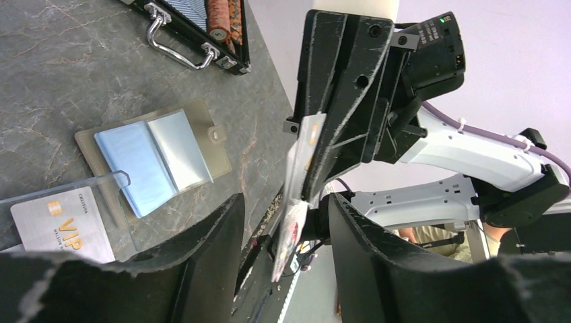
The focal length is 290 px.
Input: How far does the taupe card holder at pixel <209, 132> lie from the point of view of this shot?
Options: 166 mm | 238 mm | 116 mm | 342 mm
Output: 342 mm
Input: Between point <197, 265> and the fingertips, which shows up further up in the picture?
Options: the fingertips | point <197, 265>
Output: the fingertips
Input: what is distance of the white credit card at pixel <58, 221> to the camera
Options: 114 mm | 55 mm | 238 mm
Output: 238 mm
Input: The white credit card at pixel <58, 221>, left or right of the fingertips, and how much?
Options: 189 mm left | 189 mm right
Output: 189 mm left
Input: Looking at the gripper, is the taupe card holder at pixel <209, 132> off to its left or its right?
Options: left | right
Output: left
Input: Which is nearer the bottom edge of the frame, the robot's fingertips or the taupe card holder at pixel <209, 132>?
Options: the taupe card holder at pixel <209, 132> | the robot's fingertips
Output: the robot's fingertips
